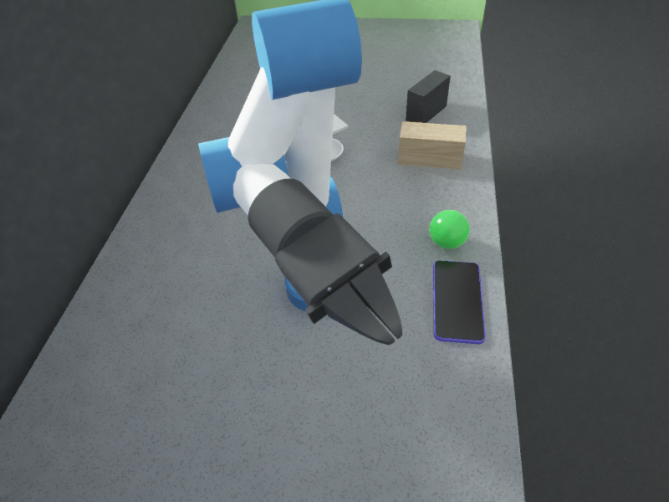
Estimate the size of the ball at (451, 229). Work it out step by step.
Actual size ~ 6.4 cm
Edges: (430, 229), (469, 229)
Apparent size = 469 - 430 = 39 px
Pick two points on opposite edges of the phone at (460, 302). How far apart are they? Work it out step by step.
Actual size ~ 7.5 cm
Edges: (433, 302), (482, 302)
Apparent size = 482 - 433 = 49 px
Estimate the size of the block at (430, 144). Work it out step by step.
Actual size ~ 12.4 cm
Edges: (400, 142), (464, 147)
Apparent size = sqrt((464 - 400)**2 + (147 - 142)**2) = 64 px
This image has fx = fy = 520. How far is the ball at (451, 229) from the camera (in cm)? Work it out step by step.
Depth = focal length * actual size / apparent size = 520 * 6.4 / 39 = 85.3 cm
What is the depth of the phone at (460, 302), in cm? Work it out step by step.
Depth = focal length * actual size / apparent size = 520 * 7.5 / 49 = 79.6 cm
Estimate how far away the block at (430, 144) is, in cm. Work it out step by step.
Depth = focal length * actual size / apparent size = 520 * 12.4 / 64 = 100.8 cm
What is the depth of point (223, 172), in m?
0.52
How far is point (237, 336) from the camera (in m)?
0.80
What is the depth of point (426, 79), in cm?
112.9
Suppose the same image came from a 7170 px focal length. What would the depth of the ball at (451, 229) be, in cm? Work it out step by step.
Depth = focal length * actual size / apparent size = 7170 * 6.4 / 39 = 1176.6 cm
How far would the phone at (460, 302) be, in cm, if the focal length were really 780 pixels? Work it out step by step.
Depth = focal length * actual size / apparent size = 780 * 7.5 / 49 = 119.4 cm
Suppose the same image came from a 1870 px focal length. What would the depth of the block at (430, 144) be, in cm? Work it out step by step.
Depth = focal length * actual size / apparent size = 1870 * 12.4 / 64 = 362.3 cm
